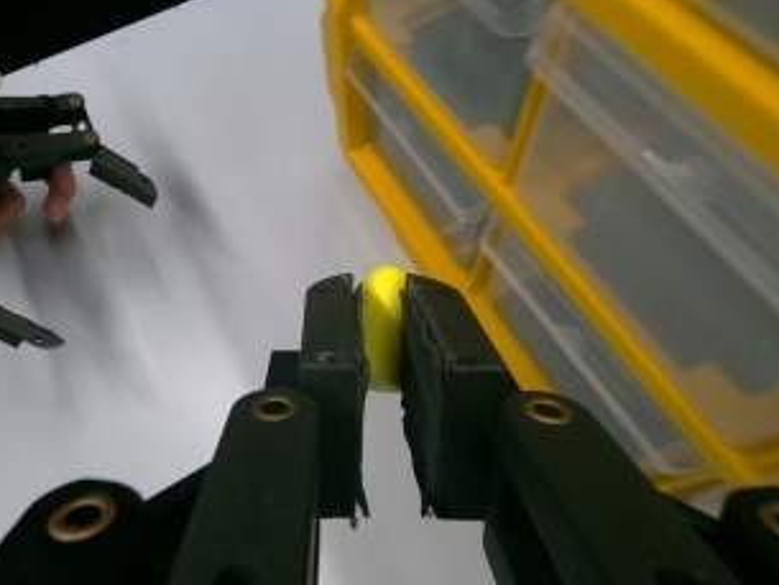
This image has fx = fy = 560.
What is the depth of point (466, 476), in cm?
7.4
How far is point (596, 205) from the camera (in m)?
0.175
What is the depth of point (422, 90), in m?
0.246
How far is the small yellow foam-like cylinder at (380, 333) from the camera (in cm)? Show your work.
Actual size ~ 2.1 cm
Edge pixels: (378, 389), (384, 266)
Size in pixels = sqrt((384 - 378)**2 + (389 - 266)**2) = 123 px
Distance = focal length * actual size / size in pixels = 560 * 2.1 / 123 = 9.6 cm
